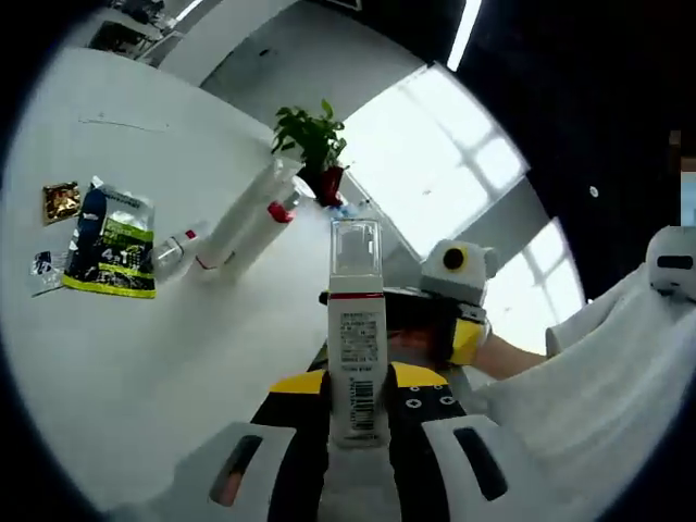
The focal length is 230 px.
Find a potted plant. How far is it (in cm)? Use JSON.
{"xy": [313, 136], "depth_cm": 85.0}
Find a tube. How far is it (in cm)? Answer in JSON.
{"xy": [245, 212], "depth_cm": 20.6}
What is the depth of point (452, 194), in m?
2.294
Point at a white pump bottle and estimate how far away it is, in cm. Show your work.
Pixel: (356, 337)
Edges: (327, 334), (386, 333)
Size in the image = sqrt((386 - 327)**2 + (334 - 333)**2) = 59 px
Actual size ~ 2.9 cm
Depth = focal length * actual size / size in the image = 230 * 2.9 / 59 = 11.3 cm
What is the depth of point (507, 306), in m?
2.416
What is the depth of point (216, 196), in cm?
39.0
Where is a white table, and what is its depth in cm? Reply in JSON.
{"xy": [163, 348], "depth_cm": 15.3}
